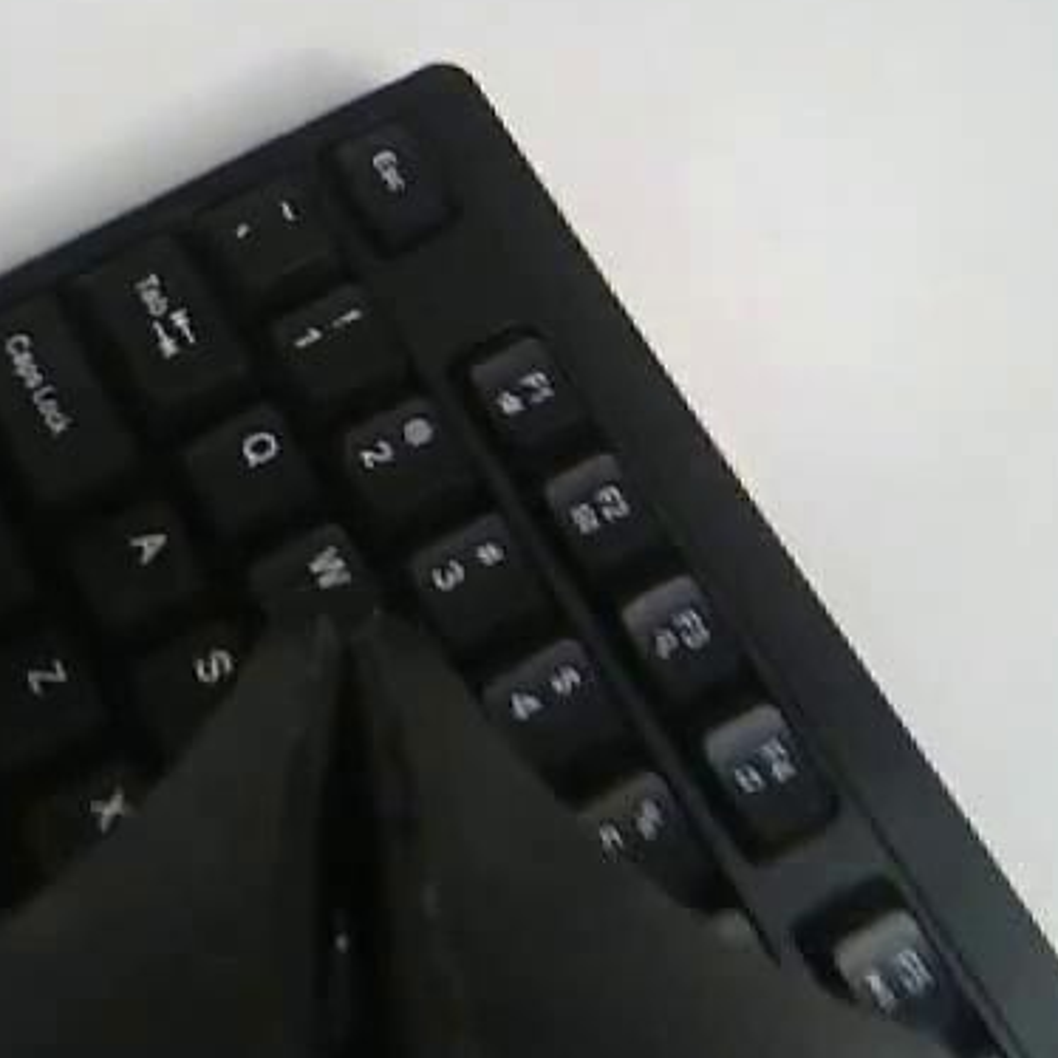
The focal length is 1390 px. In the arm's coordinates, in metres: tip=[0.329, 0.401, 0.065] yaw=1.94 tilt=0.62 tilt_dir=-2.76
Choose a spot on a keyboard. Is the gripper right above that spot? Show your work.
Keyboard: pixel (49, 428)
Where the gripper would land: (327, 782)
Gap right in the image ≈ -0.038 m
Gap up in the image ≈ 0.045 m
Image right, in the arm's axes = (cos(yaw), sin(yaw)) = (cos(1.94), sin(1.94)) = (-0.361, 0.933)
Image up, in the arm's axes = (-sin(yaw), cos(yaw)) = (-0.933, -0.361)
Move = gap right * image right + gap up * image up = -0.038 * (-0.361, 0.933) + 0.045 * (-0.933, -0.361) = (-0.028, -0.052) m
Goal = tip + move = (0.329, 0.401) + (-0.028, -0.052) = (0.301, 0.349) m
Distance to move = sqrt((-0.028)^2 + (-0.052)^2) = 0.059 m
Lined up (within 0.02 m)? 0.059 >= 0.02, so no
